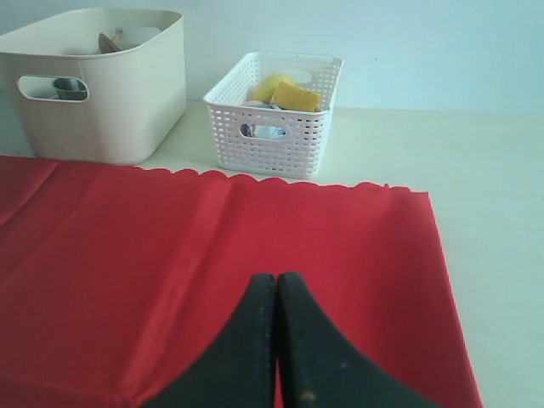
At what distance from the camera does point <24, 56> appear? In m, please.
0.437 metres

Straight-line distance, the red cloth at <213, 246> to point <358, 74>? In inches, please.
15.7 inches

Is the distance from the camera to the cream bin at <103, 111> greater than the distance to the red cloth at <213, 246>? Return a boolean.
true

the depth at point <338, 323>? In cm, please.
32.5 centimetres

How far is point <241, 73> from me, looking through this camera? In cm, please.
60.4 centimetres

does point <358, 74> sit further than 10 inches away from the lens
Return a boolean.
true

